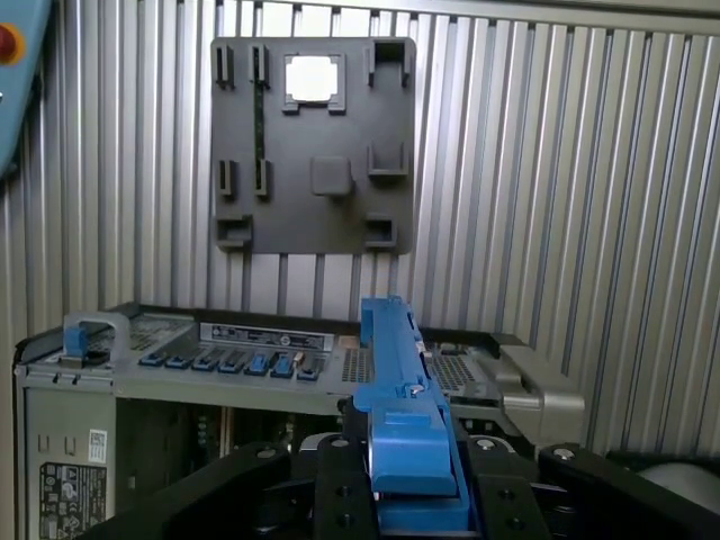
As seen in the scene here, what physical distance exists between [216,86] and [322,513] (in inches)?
18.02

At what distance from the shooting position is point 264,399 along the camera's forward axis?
0.32 meters

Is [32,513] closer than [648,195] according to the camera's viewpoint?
Yes

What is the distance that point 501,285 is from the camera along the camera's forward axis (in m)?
0.48

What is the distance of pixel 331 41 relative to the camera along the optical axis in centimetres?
44.5

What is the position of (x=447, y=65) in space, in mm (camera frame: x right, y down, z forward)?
(91, -218, 458)

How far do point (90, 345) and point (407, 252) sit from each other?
30.1 centimetres

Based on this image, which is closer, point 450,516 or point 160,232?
point 450,516

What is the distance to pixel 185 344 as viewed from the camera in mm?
427

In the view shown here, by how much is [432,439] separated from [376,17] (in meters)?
0.46

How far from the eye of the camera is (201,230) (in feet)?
1.54

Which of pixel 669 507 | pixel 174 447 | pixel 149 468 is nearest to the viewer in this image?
pixel 669 507

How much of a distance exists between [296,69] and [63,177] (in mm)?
269

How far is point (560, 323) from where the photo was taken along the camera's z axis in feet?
1.59

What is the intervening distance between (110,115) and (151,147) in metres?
0.05

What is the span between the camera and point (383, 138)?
45.5 cm

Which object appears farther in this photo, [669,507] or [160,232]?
[160,232]

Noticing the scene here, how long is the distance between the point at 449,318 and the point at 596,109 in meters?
0.27

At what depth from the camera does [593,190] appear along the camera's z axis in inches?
18.52

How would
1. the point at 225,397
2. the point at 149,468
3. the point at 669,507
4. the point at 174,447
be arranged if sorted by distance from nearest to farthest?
the point at 669,507
the point at 225,397
the point at 149,468
the point at 174,447

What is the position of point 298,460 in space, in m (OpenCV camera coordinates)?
(-0.015, 0.047, 0.113)

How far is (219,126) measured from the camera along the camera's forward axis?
454 mm

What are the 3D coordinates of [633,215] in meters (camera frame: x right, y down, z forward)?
(0.295, -0.065, 0.474)
